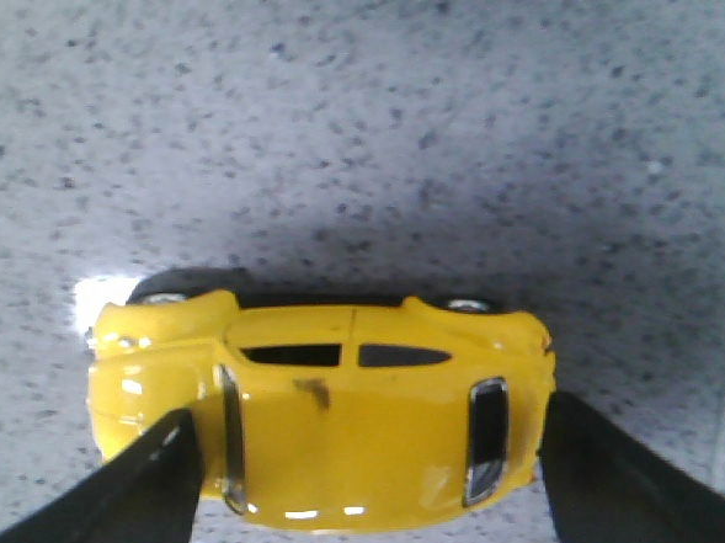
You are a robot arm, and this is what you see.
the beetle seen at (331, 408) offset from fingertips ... Left 0.9 centimeters, up 1.1 centimeters, back 0.4 centimeters
